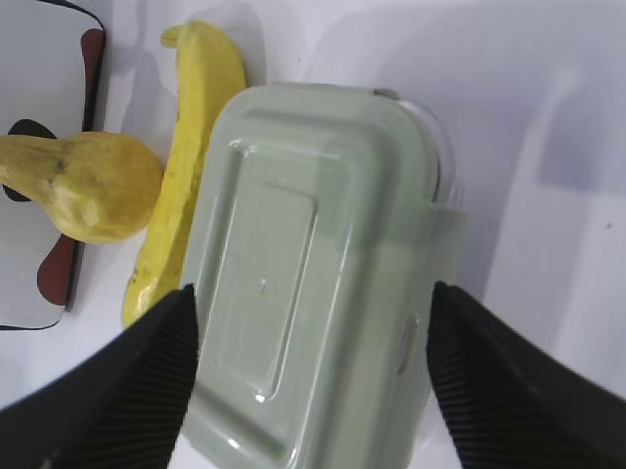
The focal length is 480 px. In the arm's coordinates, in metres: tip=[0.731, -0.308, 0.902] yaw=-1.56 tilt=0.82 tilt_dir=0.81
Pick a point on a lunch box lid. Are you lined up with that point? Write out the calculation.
Lunch box lid: at (313, 264)
Where the gripper would land if lowered straight down: (373, 307)
Gap right in the picture ≈ -0.021 m
Gap up in the picture ≈ 0.013 m
Picture right, in the arm's axes = (cos(yaw), sin(yaw)) = (cos(-1.56), sin(-1.56)) = (0.011, -1.000)
Picture up, in the arm's axes = (-sin(yaw), cos(yaw)) = (1.000, 0.011)
Move = gap right × picture right + gap up × picture up = -0.021 × (0.011, -1.000) + 0.013 × (1.000, 0.011) = (0.013, 0.021) m
Target = tip + move = (0.731, -0.308) + (0.013, 0.021) = (0.744, -0.287) m
Distance to move = √(0.013² + 0.021²) = 0.025 m
Lined up (within 0.02 m)? 0.025 ≥ 0.02, so no
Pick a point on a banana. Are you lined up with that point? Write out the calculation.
Banana: at (181, 186)
Where the gripper would land if lowered straight down: (373, 307)
Gap right in the picture ≈ -0.124 m
Gap up in the picture ≈ 0.054 m
Picture right, in the arm's axes = (cos(yaw), sin(yaw)) = (cos(-1.56), sin(-1.56)) = (0.011, -1.000)
Picture up, in the arm's axes = (-sin(yaw), cos(yaw)) = (1.000, 0.011)
Move = gap right × picture right + gap up × picture up = -0.124 × (0.011, -1.000) + 0.054 × (1.000, 0.011) = (0.053, 0.125) m
Target = tip + move = (0.731, -0.308) + (0.053, 0.125) = (0.784, -0.183) m
Distance to move = √(0.053² + 0.125²) = 0.136 m
Lined up (within 0.02 m)? 0.136 ≥ 0.02, so no
